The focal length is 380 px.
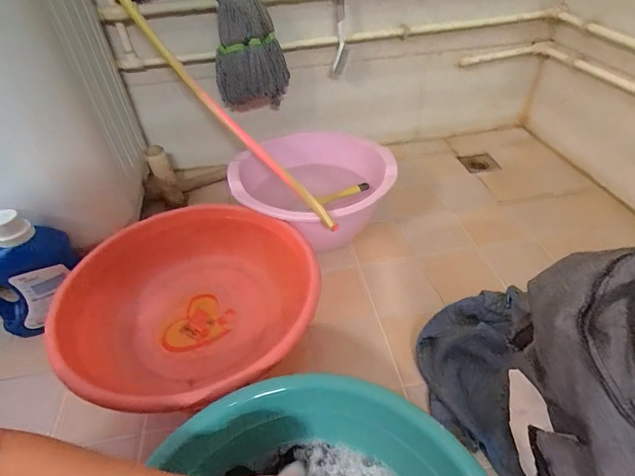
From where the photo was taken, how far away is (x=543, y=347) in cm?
37.7

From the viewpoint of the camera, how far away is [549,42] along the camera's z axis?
1183 mm

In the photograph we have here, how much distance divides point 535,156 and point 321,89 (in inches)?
28.88

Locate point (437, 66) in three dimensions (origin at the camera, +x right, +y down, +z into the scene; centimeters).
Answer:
(38.4, -54.8, 121.9)

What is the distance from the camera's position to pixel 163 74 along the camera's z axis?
1.011m

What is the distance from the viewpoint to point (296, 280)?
76.5 cm

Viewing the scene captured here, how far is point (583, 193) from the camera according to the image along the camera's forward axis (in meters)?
1.084

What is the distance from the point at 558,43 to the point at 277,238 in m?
1.091

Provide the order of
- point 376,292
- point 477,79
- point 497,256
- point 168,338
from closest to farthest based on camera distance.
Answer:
1. point 168,338
2. point 376,292
3. point 497,256
4. point 477,79

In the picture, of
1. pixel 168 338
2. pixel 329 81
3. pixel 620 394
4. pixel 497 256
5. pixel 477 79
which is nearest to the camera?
pixel 620 394

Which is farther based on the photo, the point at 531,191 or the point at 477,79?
the point at 477,79

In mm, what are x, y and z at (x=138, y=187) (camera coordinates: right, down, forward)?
(-479, -134, 1016)

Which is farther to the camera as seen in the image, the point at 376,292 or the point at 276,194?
the point at 276,194

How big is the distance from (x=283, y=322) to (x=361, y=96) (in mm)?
813

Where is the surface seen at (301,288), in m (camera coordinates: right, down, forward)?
(-0.031, 0.100, 0.749)

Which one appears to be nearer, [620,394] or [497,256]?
[620,394]

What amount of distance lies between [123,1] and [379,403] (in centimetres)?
93.7

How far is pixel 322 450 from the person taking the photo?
534 mm

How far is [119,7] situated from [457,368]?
1.026 meters

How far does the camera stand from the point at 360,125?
1.258m

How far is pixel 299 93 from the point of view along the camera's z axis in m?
1.135

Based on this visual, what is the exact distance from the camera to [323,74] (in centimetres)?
109.8

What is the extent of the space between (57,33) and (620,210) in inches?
54.50
